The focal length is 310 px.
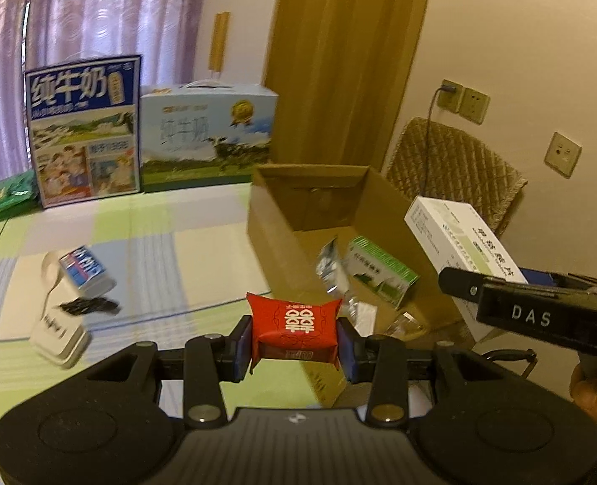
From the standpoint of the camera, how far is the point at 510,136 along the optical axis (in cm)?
65.3

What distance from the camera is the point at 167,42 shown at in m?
1.100

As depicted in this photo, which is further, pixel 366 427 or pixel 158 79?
pixel 158 79

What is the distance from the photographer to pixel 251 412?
60 millimetres

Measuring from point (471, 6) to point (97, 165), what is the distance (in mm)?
1046

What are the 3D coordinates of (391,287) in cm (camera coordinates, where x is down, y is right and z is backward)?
(6.4, 13.4, -43.3)

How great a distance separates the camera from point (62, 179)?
1.527ft

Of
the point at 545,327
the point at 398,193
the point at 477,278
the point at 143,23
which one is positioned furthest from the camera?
the point at 143,23

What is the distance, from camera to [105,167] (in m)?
0.504

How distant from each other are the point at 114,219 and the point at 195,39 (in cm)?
111.8

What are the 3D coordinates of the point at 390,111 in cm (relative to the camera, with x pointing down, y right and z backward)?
(-43.7, 30.8, -94.9)

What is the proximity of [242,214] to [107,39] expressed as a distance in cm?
118.5

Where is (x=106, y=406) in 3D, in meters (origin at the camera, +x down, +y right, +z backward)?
(0.037, -0.043, -0.053)

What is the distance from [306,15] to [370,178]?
18.37 inches

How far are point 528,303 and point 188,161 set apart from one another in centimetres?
60.4

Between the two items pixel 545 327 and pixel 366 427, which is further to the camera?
pixel 545 327

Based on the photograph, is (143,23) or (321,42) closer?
(321,42)

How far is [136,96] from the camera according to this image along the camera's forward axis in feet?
1.501

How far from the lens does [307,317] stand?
0.470ft

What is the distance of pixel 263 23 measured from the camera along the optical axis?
643 mm

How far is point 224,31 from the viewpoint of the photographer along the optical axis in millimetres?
849

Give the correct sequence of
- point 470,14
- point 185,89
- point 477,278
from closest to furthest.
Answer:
point 477,278
point 185,89
point 470,14

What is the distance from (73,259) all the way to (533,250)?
38.74 inches
